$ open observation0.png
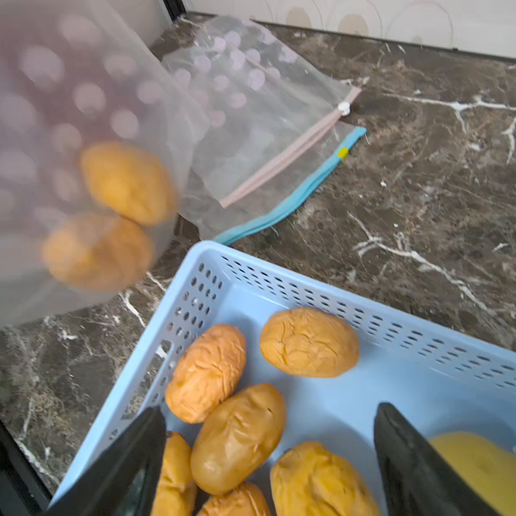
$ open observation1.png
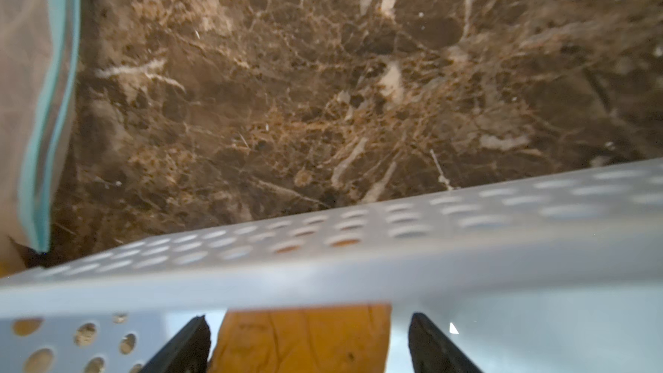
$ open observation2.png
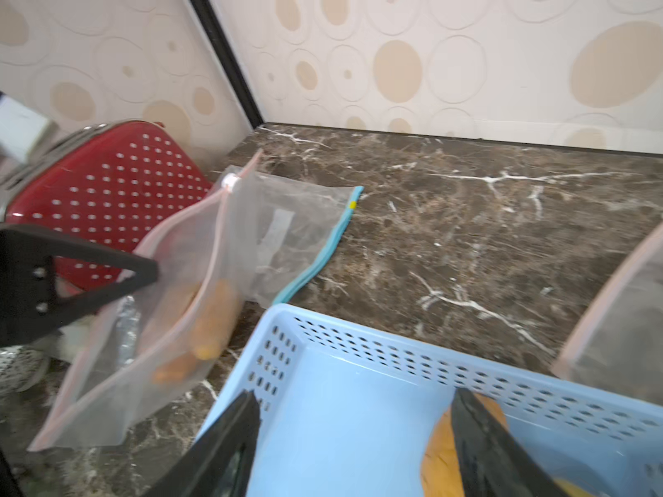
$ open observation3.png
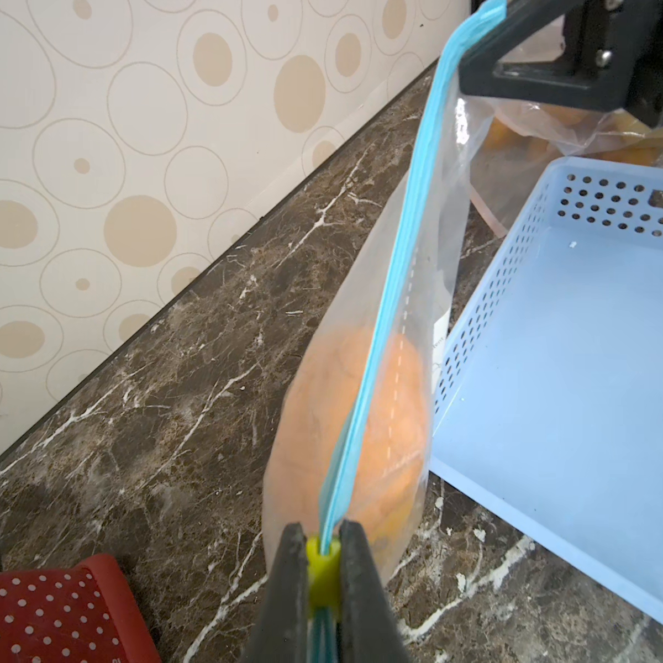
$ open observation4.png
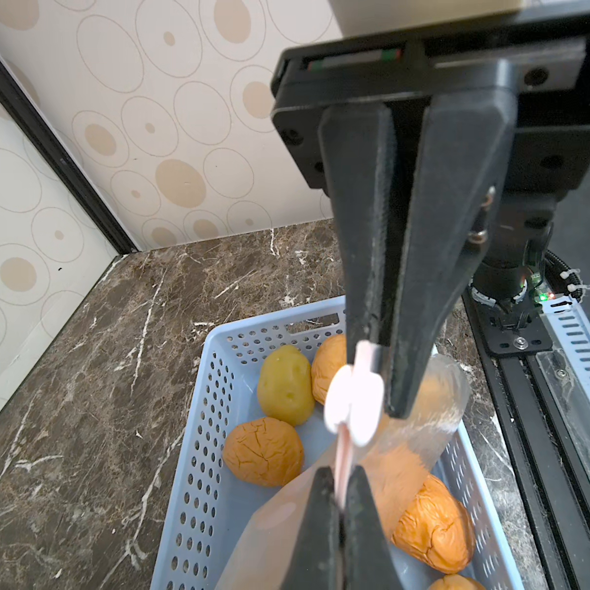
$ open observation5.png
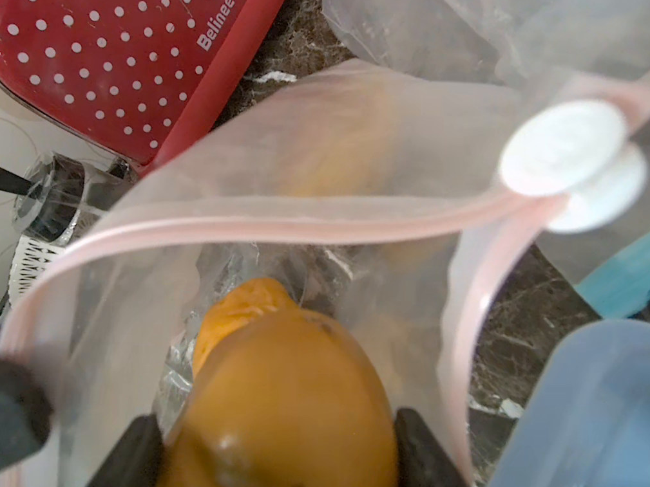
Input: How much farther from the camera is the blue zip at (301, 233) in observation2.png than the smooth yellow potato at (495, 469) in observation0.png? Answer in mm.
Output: 265
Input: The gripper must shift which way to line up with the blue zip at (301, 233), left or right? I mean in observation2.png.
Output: left
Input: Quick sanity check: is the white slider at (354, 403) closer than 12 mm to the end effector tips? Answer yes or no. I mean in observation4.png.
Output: No.
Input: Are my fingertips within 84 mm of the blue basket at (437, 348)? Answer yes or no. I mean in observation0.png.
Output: No.
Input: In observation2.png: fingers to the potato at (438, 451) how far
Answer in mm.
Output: 169
